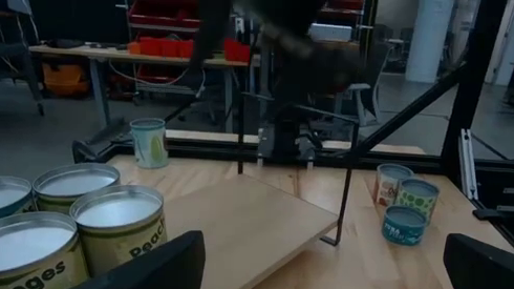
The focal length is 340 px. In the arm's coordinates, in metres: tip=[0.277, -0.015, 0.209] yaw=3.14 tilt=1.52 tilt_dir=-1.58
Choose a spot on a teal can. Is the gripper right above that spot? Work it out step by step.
Teal can: at (403, 227)
Going straight down, the gripper lands: below the image
Offset right in the image ~ 0.154 m
Offset up in the image ~ 0.352 m
Image right, in the arm's axes = (cos(yaw), sin(yaw)) = (cos(3.14), sin(3.14)) = (-1.000, 0.002)
Image up, in the arm's axes = (-sin(yaw), cos(yaw)) = (-0.002, -1.000)
Move = offset right * image right + offset up * image up = 0.154 * (-1.000, 0.002) + 0.352 * (-0.002, -1.000) = (-0.155, -0.352) m
New position = tip + move = (0.277, -0.015) + (-0.155, -0.352) = (0.122, -0.367) m
Length of the move = sqrt((-0.155)**2 + (-0.352)**2) = 0.385 m
Lined up (within 0.02 m)? 0.385 >= 0.02, so no
